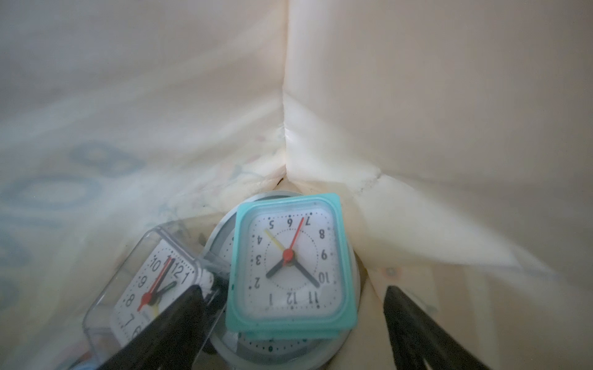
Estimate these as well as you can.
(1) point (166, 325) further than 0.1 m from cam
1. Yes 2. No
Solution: 2
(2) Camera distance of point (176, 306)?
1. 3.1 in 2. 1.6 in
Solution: 1
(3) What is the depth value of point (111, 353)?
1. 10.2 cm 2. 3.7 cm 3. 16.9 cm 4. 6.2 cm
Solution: 3
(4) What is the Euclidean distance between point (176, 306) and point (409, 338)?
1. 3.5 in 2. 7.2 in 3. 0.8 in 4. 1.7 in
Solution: 1
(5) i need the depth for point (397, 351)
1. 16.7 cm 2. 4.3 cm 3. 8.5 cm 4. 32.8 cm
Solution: 3
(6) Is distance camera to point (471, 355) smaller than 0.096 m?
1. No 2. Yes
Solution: 2
